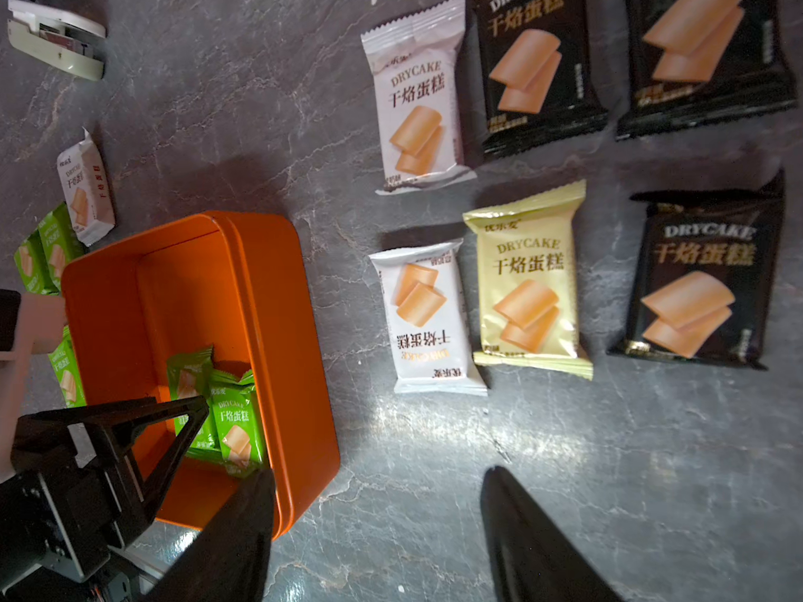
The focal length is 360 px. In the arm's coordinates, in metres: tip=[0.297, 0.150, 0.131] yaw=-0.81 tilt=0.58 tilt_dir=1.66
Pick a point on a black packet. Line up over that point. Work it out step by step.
Black packet: pixel (698, 280)
Going straight down, the gripper lands at: (467, 368)
Offset right in the image ≈ 0.092 m
Offset up in the image ≈ 0.049 m
Image right, in the arm's axes = (cos(yaw), sin(yaw)) = (cos(-0.81), sin(-0.81)) = (0.689, -0.724)
Image up, in the arm's axes = (-sin(yaw), cos(yaw)) = (0.724, 0.689)
Move = offset right · image right + offset up · image up = 0.092 · (0.689, -0.724) + 0.049 · (0.724, 0.689) = (0.099, -0.033) m
New position = tip + move = (0.297, 0.150) + (0.099, -0.033) = (0.396, 0.117) m
Length of the move = √(0.099² + (-0.033)²) = 0.104 m
Lined up before the move (within 0.02 m)? 0.104 ≥ 0.02, so no
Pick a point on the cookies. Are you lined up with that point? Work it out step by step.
Cookies: pixel (539, 61)
Going straight down, the gripper lands at: (467, 368)
Offset right in the image ≈ 0.029 m
Offset up in the image ≈ 0.138 m
Image right, in the arm's axes = (cos(yaw), sin(yaw)) = (cos(-0.81), sin(-0.81)) = (0.689, -0.724)
Image up, in the arm's axes = (-sin(yaw), cos(yaw)) = (0.724, 0.689)
Move = offset right · image right + offset up · image up = 0.029 · (0.689, -0.724) + 0.138 · (0.724, 0.689) = (0.120, 0.074) m
New position = tip + move = (0.297, 0.150) + (0.120, 0.074) = (0.417, 0.224) m
Length of the move = √(0.120² + 0.074²) = 0.141 m
Lined up (within 0.02 m)? 0.141 ≥ 0.02, so no
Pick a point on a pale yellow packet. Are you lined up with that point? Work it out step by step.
Pale yellow packet: pixel (528, 277)
Going straight down, the gripper lands at: (467, 368)
Offset right in the image ≈ 0.029 m
Offset up in the image ≈ 0.047 m
Image right, in the arm's axes = (cos(yaw), sin(yaw)) = (cos(-0.81), sin(-0.81)) = (0.689, -0.724)
Image up, in the arm's axes = (-sin(yaw), cos(yaw)) = (0.724, 0.689)
Move = offset right · image right + offset up · image up = 0.029 · (0.689, -0.724) + 0.047 · (0.724, 0.689) = (0.054, 0.011) m
New position = tip + move = (0.297, 0.150) + (0.054, 0.011) = (0.351, 0.161) m
Length of the move = √(0.054² + 0.011²) = 0.055 m
Lined up (within 0.02 m)? 0.055 ≥ 0.02, so no
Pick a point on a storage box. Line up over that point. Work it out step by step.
Storage box: pixel (281, 307)
Going straight down, the gripper lands at: (467, 368)
Offset right in the image ≈ -0.108 m
Offset up in the image ≈ 0.026 m
Image right, in the arm's axes = (cos(yaw), sin(yaw)) = (cos(-0.81), sin(-0.81)) = (0.689, -0.724)
Image up, in the arm's axes = (-sin(yaw), cos(yaw)) = (0.724, 0.689)
Move = offset right · image right + offset up · image up = -0.108 · (0.689, -0.724) + 0.026 · (0.724, 0.689) = (-0.056, 0.096) m
New position = tip + move = (0.297, 0.150) + (-0.056, 0.096) = (0.241, 0.246) m
Length of the move = √((-0.056)² + 0.096²) = 0.111 m
Lined up before the move (within 0.02 m)? 0.111 ≥ 0.02, so no
